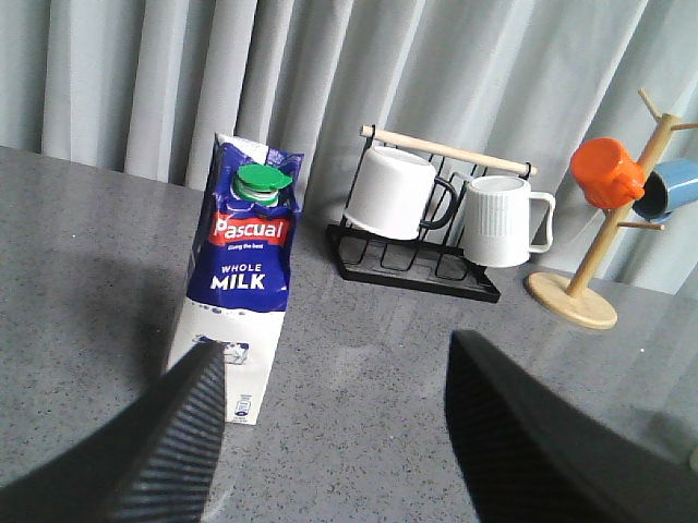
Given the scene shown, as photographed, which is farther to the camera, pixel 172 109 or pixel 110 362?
pixel 172 109

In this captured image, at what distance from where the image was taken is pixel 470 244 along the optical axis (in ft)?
2.276

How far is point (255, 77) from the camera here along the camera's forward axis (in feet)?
2.390

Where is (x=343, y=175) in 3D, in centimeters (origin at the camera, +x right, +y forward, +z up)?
(-1.0, 81.5, 9.4)

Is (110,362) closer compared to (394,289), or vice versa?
(110,362)

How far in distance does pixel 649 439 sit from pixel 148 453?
597mm

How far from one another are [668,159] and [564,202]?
18.1 cm

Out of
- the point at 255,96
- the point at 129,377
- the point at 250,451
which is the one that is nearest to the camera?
the point at 250,451

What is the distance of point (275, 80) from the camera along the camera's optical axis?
73.5 cm

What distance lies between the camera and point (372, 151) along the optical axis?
62.5cm

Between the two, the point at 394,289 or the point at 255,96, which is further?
the point at 255,96

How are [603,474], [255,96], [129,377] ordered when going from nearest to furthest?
[603,474] → [129,377] → [255,96]

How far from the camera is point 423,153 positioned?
2.308ft

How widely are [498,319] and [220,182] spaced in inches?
18.40

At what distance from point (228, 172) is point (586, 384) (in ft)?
1.563

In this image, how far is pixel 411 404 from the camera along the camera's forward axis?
0.487m

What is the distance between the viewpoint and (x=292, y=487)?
0.371 meters

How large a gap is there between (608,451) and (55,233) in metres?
0.607

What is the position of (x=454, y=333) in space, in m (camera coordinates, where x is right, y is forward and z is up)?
(0.022, 0.110, -0.020)

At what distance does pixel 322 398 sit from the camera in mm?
461

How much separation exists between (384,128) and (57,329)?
20.75 inches

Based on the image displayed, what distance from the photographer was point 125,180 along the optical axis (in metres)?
0.736

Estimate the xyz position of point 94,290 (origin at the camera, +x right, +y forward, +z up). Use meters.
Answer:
(-0.238, 0.503, -0.050)
